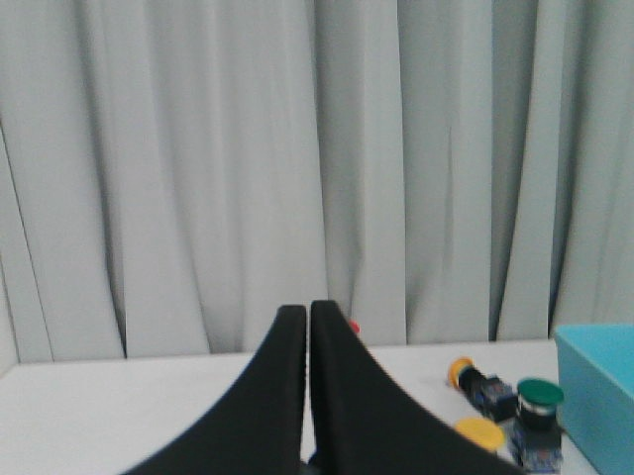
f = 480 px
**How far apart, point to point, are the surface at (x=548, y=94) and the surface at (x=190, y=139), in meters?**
0.449 m

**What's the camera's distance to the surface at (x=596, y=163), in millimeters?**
629 mm

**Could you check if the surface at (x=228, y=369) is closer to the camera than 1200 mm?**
Yes

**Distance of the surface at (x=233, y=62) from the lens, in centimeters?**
59.6 cm

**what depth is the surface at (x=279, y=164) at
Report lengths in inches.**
23.9 in

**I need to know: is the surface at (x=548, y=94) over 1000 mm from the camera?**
No

